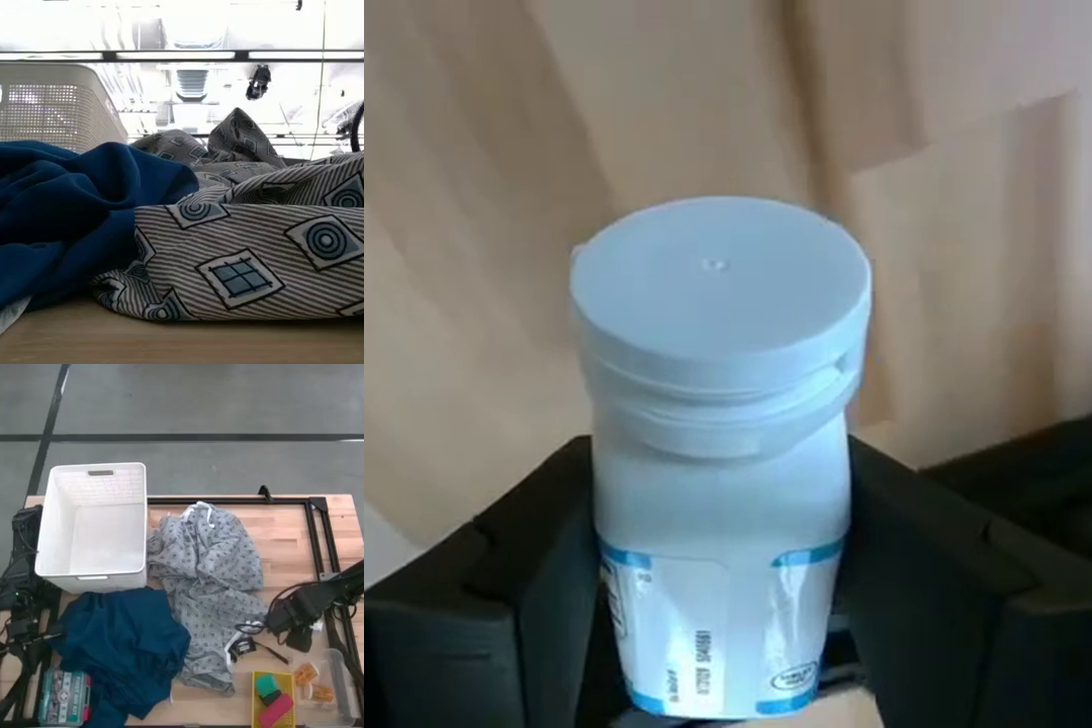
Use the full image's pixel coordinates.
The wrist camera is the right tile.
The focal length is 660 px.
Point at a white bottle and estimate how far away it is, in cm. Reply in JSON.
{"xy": [719, 466], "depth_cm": 8.0}
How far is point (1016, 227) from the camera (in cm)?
14.2
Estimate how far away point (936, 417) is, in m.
0.17
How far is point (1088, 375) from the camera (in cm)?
17.2
